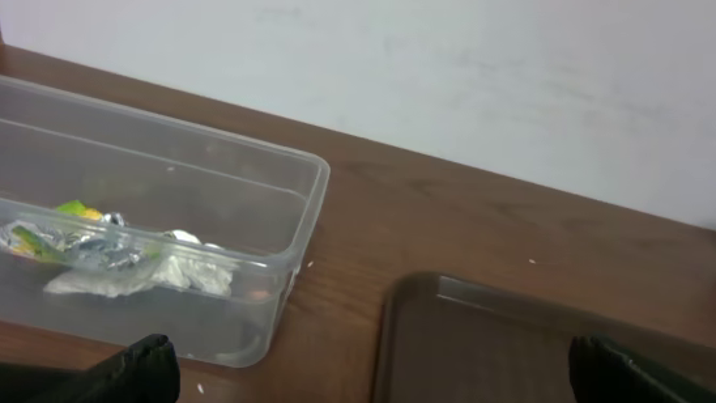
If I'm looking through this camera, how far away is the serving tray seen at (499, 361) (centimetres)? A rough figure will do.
32 cm
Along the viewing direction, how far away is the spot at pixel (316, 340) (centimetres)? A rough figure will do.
30 cm
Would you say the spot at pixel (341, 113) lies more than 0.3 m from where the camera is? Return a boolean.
true
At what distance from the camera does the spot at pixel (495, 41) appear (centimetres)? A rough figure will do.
53 cm
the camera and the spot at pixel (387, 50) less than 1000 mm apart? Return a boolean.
true
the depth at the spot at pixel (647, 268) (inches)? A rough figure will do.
19 in
